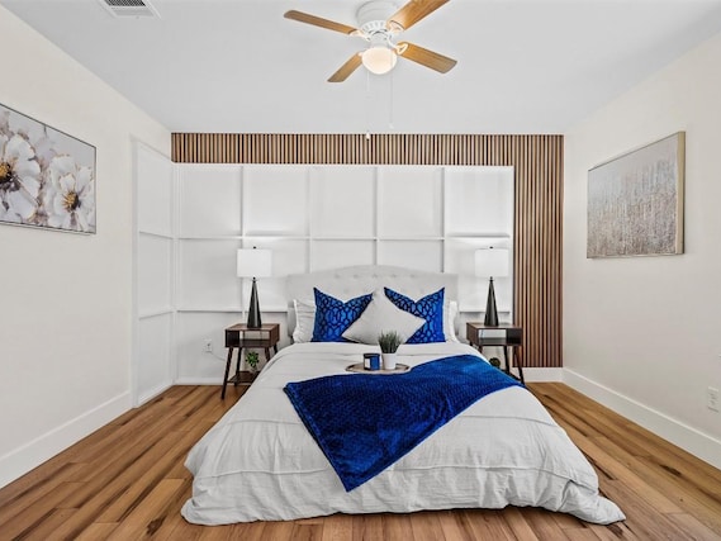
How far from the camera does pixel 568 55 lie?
10.0 feet

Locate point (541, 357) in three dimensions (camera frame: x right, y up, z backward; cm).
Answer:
(188, -91, -483)

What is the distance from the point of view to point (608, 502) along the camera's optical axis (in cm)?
225

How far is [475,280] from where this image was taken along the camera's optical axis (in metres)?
4.79

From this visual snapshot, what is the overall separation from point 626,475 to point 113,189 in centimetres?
409

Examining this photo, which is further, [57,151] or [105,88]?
[105,88]

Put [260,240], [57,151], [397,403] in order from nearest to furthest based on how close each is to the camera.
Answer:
1. [397,403]
2. [57,151]
3. [260,240]

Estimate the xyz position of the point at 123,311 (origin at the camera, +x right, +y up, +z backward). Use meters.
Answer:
(-1.95, -0.33, -3.87)

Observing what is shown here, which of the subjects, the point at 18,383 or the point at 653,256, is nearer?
the point at 18,383

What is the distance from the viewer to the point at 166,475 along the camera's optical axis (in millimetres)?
2711

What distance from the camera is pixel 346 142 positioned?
4.81 metres

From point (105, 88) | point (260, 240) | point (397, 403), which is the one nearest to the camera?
point (397, 403)

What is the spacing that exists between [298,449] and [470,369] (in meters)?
1.17

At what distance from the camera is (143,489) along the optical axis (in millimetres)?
2540

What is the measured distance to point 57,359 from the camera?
9.96 feet

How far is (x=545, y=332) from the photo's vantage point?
4830mm

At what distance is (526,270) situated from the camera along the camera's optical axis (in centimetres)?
481

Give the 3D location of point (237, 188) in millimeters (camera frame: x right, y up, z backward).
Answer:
(-1265, 848, -4821)

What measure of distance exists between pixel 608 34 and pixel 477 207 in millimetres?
2181

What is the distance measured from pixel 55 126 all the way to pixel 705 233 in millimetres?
4196

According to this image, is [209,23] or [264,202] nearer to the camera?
[209,23]

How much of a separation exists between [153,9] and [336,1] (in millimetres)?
995

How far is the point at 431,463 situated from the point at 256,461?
832 mm
